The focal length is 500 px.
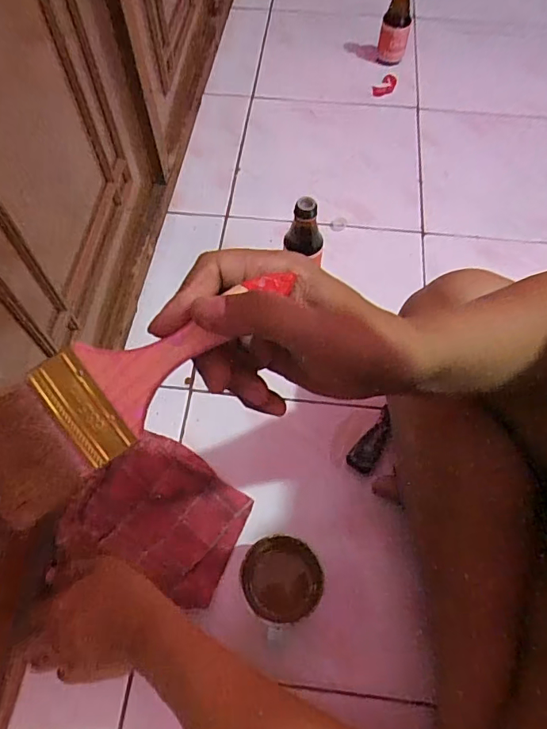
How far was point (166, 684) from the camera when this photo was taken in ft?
1.19

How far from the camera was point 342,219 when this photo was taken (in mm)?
774

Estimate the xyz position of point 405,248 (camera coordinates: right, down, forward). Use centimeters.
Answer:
(20.4, -17.9, 76.4)

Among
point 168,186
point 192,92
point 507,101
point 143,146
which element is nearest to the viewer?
point 143,146

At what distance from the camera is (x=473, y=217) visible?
0.92 metres

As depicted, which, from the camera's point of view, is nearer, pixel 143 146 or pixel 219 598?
pixel 219 598

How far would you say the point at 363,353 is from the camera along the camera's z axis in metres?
0.27

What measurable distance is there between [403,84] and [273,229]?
0.44 meters

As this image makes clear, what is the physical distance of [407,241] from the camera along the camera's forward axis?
765 millimetres

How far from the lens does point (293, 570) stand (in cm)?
47.1

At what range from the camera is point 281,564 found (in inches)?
18.57

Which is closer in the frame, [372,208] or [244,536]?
[244,536]

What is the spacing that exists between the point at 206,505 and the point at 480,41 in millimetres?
1134

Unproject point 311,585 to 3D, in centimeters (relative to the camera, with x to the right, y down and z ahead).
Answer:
(3.6, 20.9, 46.8)

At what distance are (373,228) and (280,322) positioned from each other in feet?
1.95

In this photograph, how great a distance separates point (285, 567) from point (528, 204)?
0.80 meters

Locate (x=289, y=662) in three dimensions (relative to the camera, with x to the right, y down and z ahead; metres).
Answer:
(0.016, 0.297, 0.493)

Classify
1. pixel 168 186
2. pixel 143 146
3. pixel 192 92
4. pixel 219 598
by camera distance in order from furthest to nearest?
pixel 192 92 → pixel 168 186 → pixel 143 146 → pixel 219 598

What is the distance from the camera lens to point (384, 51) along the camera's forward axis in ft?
3.18

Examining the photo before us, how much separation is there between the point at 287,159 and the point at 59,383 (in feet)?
2.33

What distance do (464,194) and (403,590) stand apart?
0.72 meters

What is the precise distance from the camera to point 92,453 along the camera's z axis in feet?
0.79

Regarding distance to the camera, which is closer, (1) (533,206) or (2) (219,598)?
(2) (219,598)
